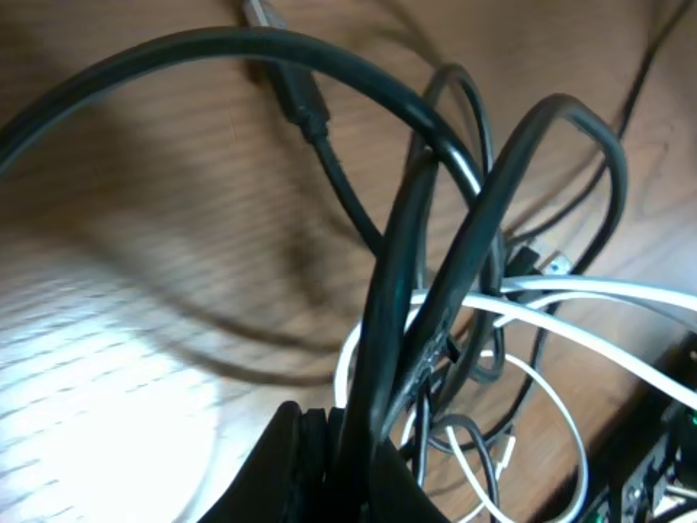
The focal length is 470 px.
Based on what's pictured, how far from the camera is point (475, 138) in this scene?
21.2 cm

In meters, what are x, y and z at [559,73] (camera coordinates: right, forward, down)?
(0.107, 0.244, -0.096)

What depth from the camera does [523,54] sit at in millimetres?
222

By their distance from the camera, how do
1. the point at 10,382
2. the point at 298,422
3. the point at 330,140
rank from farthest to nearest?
the point at 330,140
the point at 10,382
the point at 298,422

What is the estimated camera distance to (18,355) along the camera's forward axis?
115 millimetres

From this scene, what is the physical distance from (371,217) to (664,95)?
26.9 cm

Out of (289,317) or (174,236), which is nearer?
(174,236)

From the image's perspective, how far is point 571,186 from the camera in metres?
0.272

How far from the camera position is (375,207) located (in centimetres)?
18.2

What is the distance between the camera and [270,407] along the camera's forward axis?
0.168 metres

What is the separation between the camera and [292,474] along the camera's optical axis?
6.7cm

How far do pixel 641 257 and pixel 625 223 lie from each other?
0.047m

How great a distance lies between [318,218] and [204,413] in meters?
0.076

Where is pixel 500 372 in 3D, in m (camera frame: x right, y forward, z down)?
(0.078, 0.246, 0.057)

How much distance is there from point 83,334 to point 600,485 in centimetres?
36.4

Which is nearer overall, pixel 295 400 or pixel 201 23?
pixel 201 23

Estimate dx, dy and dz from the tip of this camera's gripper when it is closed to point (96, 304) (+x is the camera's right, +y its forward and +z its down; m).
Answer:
(-0.063, 0.030, -0.022)

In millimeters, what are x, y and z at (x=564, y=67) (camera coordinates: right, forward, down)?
(110, 246, -99)

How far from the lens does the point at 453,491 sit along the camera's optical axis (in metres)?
0.255

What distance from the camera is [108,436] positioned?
0.133 m

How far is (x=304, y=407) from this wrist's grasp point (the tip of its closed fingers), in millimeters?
86

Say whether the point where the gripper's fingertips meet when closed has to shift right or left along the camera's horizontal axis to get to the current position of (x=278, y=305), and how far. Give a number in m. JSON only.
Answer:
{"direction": "left", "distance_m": 0.019}

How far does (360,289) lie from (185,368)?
0.072 metres

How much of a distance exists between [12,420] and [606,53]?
318mm

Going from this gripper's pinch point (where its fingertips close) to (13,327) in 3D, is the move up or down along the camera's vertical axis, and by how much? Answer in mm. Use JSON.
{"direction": "up", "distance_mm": 17}

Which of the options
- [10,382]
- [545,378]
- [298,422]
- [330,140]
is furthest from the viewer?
[545,378]

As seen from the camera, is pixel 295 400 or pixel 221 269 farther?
pixel 295 400
